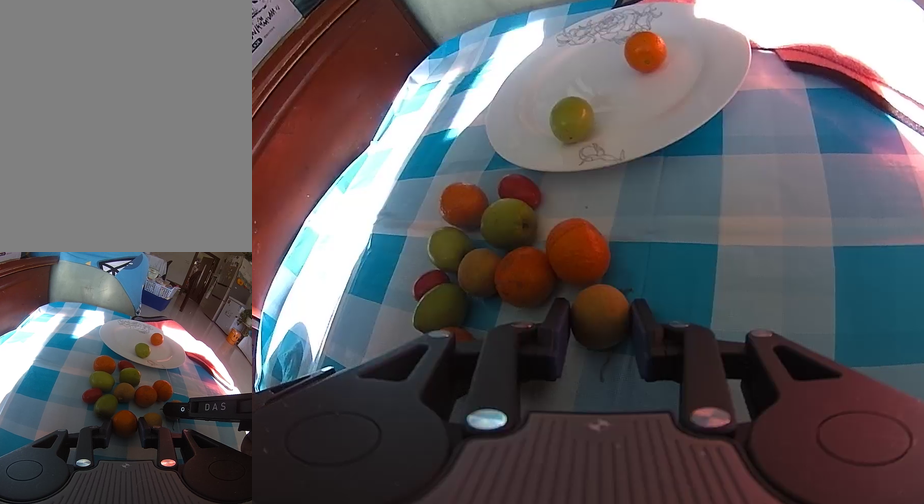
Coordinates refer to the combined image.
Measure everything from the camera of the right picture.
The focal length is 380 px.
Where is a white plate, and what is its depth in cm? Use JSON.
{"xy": [715, 81], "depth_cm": 22.0}
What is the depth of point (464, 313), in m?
0.20
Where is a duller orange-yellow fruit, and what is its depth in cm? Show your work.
Location: (601, 316)
Opposite edges: (600, 283), (600, 350)
Span in the image = 350 - 283 = 67 px
True span ≈ 2.5 cm
Distance from the camera = focal length * true span / span in the image = 380 * 2.5 / 67 = 14.2 cm
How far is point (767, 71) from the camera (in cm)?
22.7
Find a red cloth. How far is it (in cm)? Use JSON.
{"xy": [833, 44], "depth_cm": 19.9}
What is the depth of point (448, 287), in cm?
19.9
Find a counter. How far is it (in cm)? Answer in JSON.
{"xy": [807, 233], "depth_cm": 16.2}
